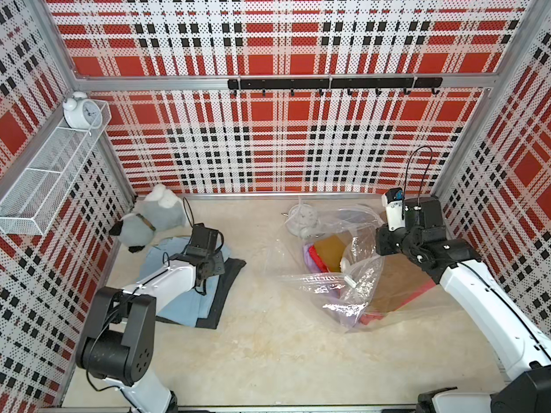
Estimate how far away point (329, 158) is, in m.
1.18
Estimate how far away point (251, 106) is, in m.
1.00
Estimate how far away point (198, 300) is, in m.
0.90
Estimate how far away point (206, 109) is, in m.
1.01
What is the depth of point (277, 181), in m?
1.27
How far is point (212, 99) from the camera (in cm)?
97.9
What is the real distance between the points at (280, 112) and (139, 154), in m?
0.52
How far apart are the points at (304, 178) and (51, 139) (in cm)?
82.1
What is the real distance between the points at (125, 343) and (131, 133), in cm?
80.4
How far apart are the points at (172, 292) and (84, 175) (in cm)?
62.7
